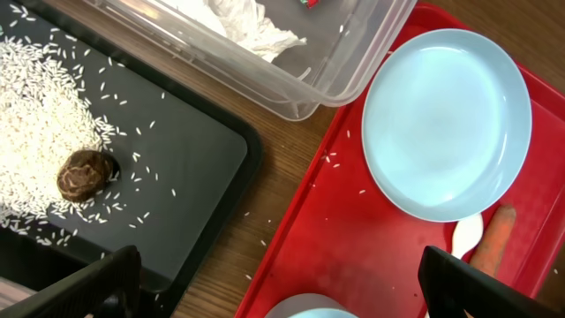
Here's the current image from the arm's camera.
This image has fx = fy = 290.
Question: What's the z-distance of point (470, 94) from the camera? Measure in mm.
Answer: 294

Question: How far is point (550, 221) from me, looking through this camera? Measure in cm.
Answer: 32

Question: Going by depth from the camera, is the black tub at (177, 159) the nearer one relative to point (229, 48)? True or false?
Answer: False.

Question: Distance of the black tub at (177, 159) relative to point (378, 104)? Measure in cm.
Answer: 20

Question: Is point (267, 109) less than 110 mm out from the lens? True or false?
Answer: False.

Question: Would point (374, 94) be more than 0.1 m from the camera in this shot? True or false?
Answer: True.

